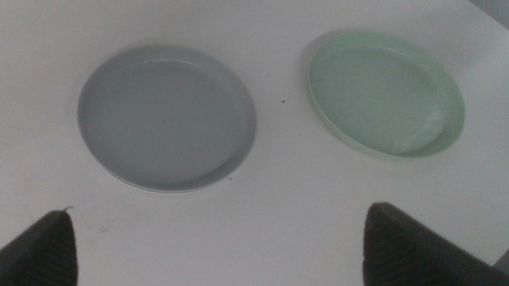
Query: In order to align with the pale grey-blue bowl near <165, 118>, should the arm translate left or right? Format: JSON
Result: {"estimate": "left"}
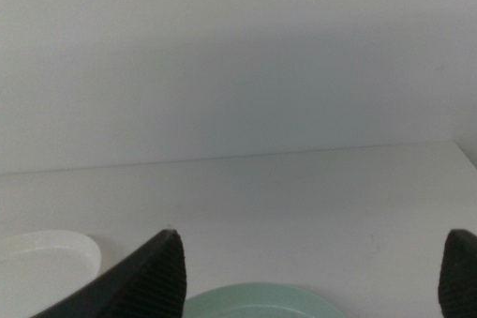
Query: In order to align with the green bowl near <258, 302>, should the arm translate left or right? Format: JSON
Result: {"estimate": "left"}
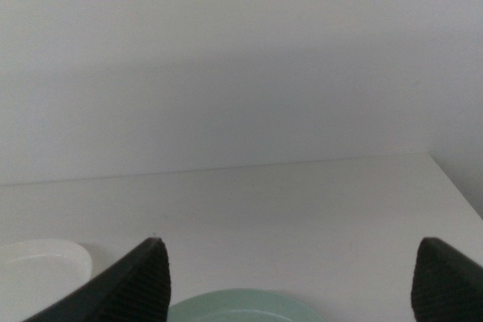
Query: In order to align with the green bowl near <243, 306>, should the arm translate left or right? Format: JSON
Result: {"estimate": "left"}
